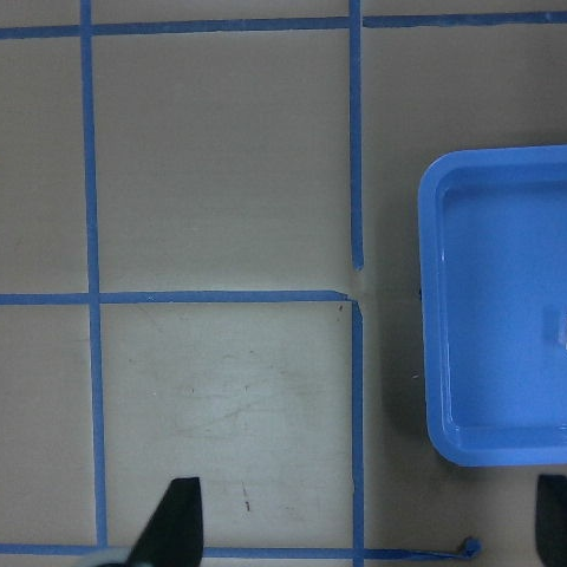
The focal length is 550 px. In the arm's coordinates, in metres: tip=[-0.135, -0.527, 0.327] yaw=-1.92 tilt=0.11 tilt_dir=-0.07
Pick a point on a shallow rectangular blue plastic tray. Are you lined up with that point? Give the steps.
Shallow rectangular blue plastic tray: pixel (536, 235)
Spot straight below the gripper: (357, 344)
Gap right in the image ≈ 0.160 m
Gap up in the image ≈ 0.095 m
Image right, in the arm's axes = (cos(yaw), sin(yaw)) = (cos(-1.92), sin(-1.92)) = (-0.342, -0.940)
Image up, in the arm's axes = (-sin(yaw), cos(yaw)) = (0.940, -0.342)
Move = gap right × image right + gap up × image up = 0.160 × (-0.342, -0.940) + 0.095 × (0.940, -0.342) = (0.035, -0.183) m
Goal = tip + move = (-0.135, -0.527) + (0.035, -0.183) = (-0.100, -0.710) m
Length of the move = √(0.035² + (-0.183)²) = 0.186 m
Lined up (within 0.02 m)? 0.186 ≥ 0.02, so no
